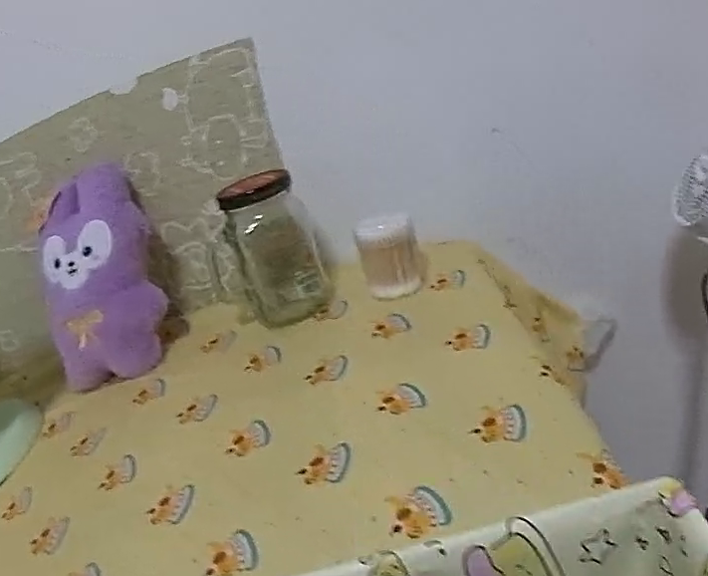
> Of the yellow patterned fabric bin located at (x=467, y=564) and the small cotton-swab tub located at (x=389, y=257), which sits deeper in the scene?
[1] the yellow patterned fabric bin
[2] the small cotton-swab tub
2
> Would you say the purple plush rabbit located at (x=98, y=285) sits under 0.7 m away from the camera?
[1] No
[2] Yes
2
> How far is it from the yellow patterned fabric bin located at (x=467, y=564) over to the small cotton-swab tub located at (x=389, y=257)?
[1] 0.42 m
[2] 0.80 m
1
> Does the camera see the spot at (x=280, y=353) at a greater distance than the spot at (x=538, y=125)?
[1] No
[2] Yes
1
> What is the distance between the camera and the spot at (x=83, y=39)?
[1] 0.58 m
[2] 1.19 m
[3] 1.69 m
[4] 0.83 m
1
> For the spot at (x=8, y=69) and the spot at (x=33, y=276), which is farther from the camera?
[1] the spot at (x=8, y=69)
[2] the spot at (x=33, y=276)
2
